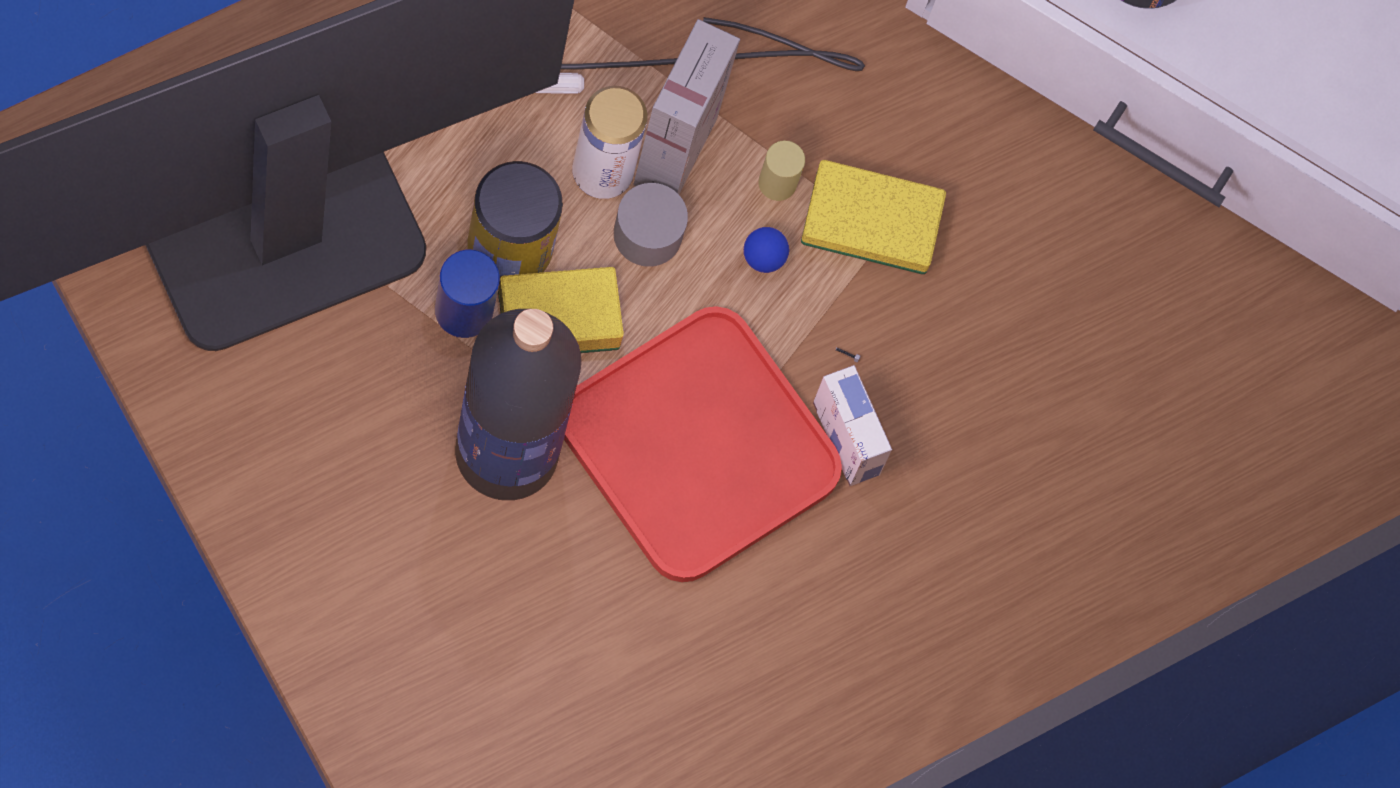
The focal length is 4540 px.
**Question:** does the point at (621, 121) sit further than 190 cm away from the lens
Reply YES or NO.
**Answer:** YES.

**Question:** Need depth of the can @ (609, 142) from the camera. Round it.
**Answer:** 379 cm.

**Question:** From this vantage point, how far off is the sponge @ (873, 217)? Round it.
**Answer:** 391 cm.

